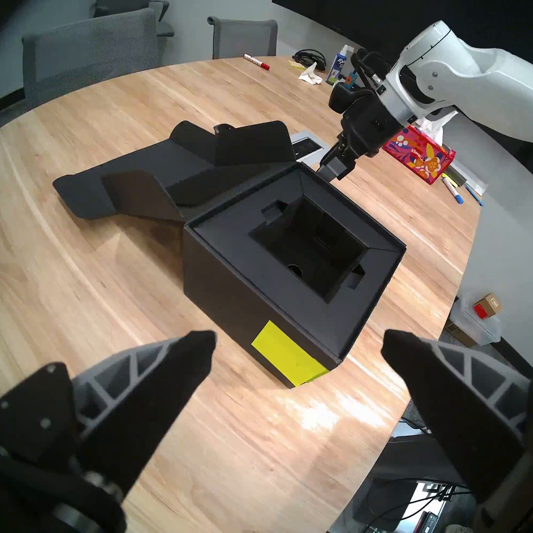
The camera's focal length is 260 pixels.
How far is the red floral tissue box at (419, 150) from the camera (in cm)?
87.4
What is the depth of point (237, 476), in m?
0.28
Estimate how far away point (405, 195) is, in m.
0.80
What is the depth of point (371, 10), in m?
0.94
